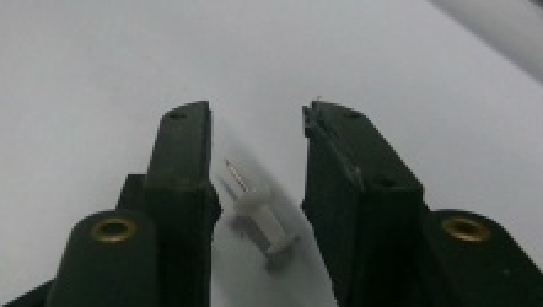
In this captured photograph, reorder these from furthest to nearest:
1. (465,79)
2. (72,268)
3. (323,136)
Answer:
(465,79) → (323,136) → (72,268)

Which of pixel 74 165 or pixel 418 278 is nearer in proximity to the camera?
pixel 418 278

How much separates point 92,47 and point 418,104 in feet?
0.282

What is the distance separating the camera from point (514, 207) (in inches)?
4.80

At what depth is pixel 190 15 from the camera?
0.476ft

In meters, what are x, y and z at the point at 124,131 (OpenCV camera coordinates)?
(-0.036, -0.005, 0.128)

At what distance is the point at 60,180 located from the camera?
0.122 meters

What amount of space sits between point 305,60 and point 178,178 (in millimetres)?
75

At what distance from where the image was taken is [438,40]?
5.61 inches

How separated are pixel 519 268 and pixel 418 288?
1.2 cm

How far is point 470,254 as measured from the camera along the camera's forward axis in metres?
0.066

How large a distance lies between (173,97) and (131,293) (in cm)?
8.3

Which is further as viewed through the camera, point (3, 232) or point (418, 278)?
point (3, 232)

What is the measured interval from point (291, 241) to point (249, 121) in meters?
0.032

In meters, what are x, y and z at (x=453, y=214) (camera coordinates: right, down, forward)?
(0.024, 0.008, 0.074)

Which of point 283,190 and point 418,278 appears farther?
point 283,190

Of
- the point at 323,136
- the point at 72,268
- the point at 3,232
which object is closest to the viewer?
the point at 72,268

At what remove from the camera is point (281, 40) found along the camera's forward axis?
14.2 cm

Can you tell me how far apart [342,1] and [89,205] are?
0.086m

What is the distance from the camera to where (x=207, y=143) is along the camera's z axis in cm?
8.3

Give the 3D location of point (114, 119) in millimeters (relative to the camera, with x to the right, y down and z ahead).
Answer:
(-39, -9, 130)

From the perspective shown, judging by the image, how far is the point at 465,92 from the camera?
13.5 cm

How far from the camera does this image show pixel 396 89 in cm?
13.5
